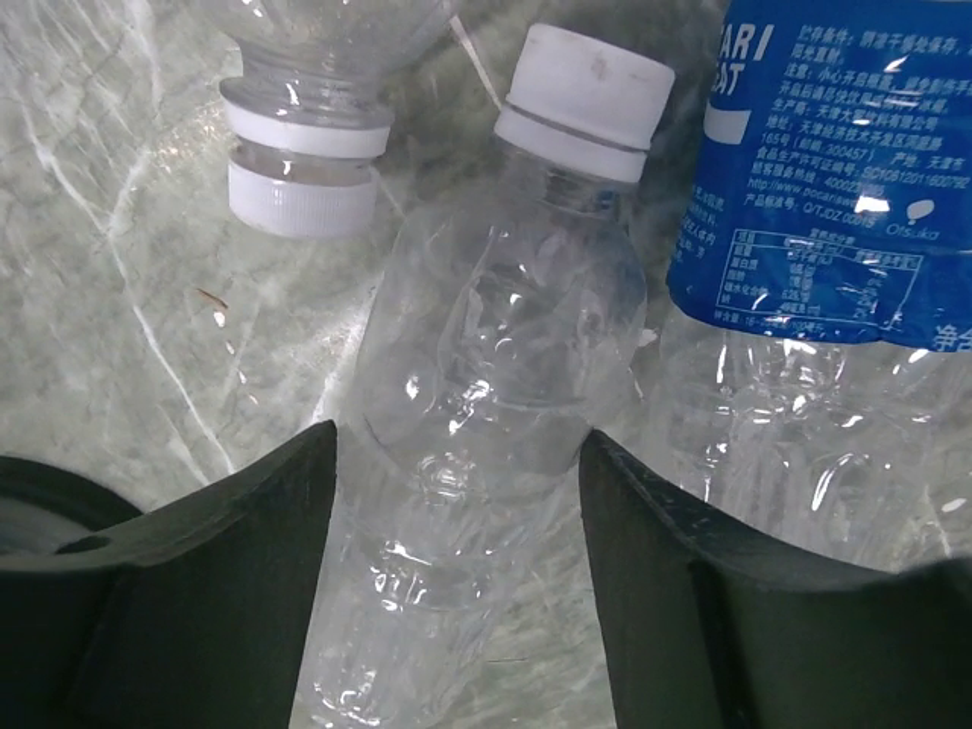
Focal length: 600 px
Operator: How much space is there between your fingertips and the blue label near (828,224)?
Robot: 93 mm
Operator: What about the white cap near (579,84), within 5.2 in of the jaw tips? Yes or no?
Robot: yes
